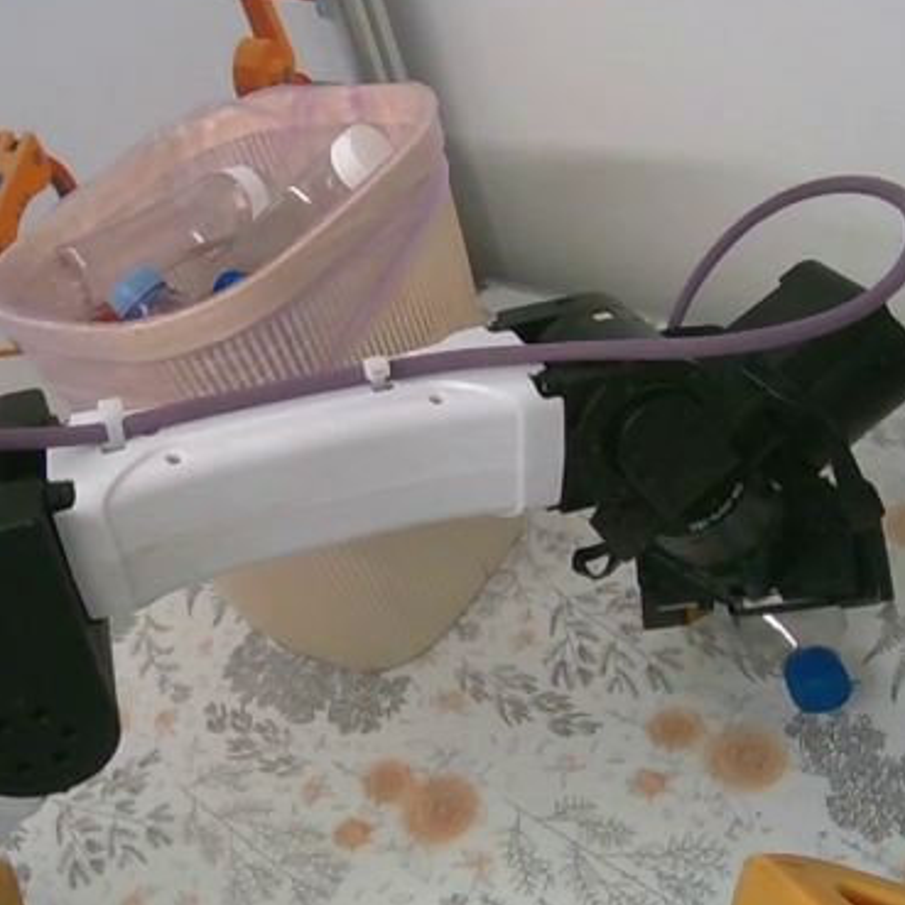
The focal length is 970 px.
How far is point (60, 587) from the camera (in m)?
0.31
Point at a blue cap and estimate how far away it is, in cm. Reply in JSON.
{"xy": [820, 685], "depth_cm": 49.8}
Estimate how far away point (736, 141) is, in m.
0.71
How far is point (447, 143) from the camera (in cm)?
96.3
